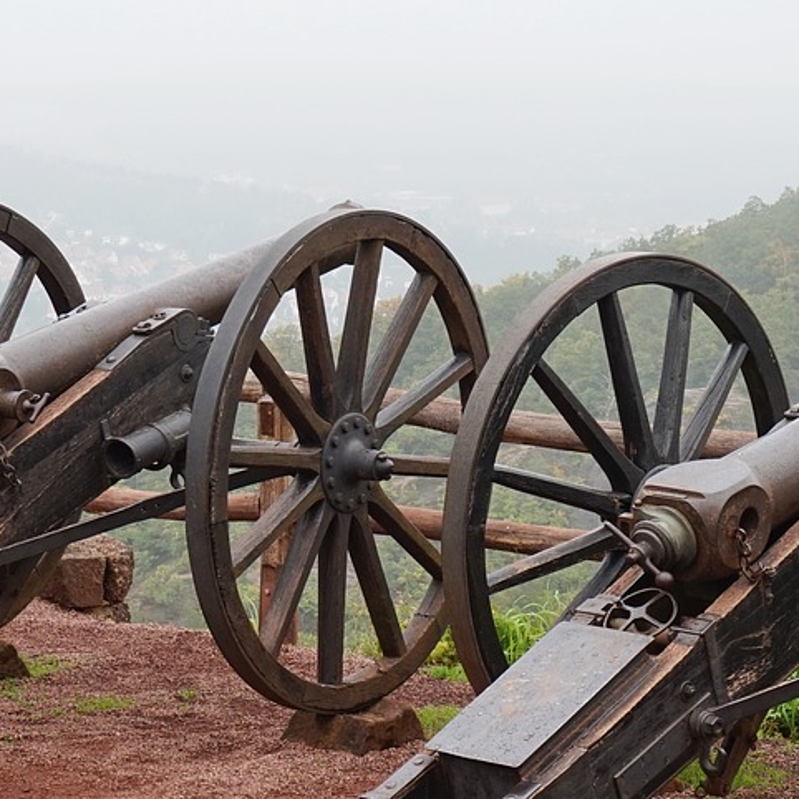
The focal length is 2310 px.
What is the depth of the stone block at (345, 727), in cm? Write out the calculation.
Endpoints: (283, 739), (420, 722)
Real size ≈ 32.7 cm
Size in the image = sqrt((420 - 283)^2 + (739 - 722)^2) = 138 px
Distance from the camera = focal length * real size / size in the image = 2310 * 32.7 / 138 = 547.4 cm
